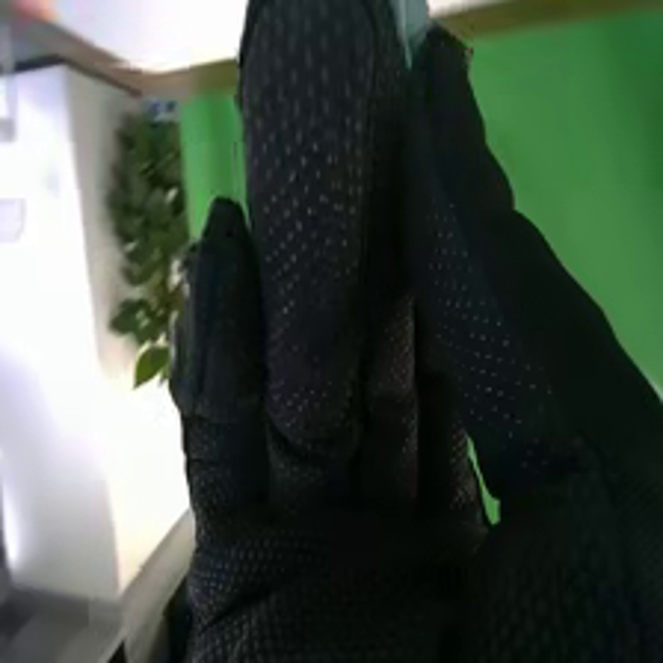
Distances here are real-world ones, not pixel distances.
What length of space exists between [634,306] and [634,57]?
0.390 metres

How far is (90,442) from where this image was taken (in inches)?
104.25

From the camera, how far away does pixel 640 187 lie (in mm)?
930

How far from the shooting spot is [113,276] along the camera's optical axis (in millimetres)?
2702

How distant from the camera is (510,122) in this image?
99.0 centimetres

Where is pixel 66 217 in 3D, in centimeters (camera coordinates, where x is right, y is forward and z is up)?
(-201.5, 249.0, 47.3)

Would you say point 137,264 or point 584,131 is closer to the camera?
point 584,131

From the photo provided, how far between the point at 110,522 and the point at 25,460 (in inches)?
29.80

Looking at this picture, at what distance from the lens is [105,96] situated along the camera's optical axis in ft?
8.563

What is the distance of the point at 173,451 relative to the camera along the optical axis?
3.300 m

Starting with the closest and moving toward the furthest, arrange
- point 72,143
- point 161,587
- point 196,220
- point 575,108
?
point 575,108 → point 196,220 → point 72,143 → point 161,587

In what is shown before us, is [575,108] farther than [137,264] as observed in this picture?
No

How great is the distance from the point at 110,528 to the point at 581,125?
3328 millimetres

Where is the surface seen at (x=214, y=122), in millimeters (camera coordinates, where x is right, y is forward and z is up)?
(-439, 1218, 425)

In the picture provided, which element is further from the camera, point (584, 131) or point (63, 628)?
point (63, 628)

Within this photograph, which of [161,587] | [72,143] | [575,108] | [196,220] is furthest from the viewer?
[161,587]

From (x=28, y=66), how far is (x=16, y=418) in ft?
5.050

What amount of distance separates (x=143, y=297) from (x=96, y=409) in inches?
23.81

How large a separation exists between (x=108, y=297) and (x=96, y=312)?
0.385 ft

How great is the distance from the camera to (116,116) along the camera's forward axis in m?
2.704

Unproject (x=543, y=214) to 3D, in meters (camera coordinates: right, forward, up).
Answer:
(0.624, 0.995, 0.193)

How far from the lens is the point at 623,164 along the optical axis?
92.9 centimetres

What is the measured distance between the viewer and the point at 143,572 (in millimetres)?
2981
